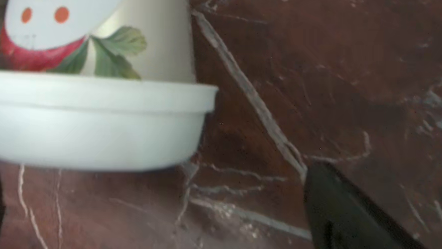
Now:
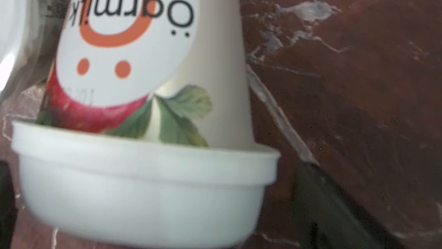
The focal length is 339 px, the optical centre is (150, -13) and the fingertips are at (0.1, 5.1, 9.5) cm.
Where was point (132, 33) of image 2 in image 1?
out of view
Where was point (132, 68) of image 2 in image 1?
[70, 13]
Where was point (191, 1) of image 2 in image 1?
out of view
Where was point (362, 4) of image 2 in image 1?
out of view
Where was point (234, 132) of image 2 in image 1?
[170, 69]
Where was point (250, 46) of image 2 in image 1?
out of view
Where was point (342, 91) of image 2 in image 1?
[286, 36]
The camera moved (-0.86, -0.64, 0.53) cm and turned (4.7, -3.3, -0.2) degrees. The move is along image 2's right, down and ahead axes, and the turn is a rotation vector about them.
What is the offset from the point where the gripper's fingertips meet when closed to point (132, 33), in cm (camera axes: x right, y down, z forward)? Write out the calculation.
In image 1: out of view, so can't triangulate
Estimated depth ~ 8.3 cm
Right of the camera = (x - centre x) * depth / focal length = (132 - 150) * 8.3 / 339 = -0.4 cm
Down from the camera = (y - centre y) * depth / focal length = (33 - (-13)) * 8.3 / 339 = 1.1 cm
From the fingertips = (right, down, depth) - fingertips = (-0.4, 1.1, 8.3) - (0.1, 5.1, 9.5) = (-0.5, -4.0, -1.2) cm
Between the fingers? no
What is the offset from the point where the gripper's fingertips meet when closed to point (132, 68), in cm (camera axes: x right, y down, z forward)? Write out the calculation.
In image 1: (70, 13)
Lens distortion: small, but non-square pixels can throw off triangulation
Estimated depth ~ 8.0 cm
Right of the camera = (x - centre x) * depth / focal length = (132 - 150) * 8.0 / 339 = -0.4 cm
Down from the camera = (y - centre y) * depth / focal length = (68 - (-13)) * 8.0 / 339 = 1.9 cm
From the fingertips = (right, down, depth) - fingertips = (-0.4, 1.9, 8.0) - (0.1, 5.1, 9.5) = (-0.5, -3.2, -1.5) cm
Between the fingers? no
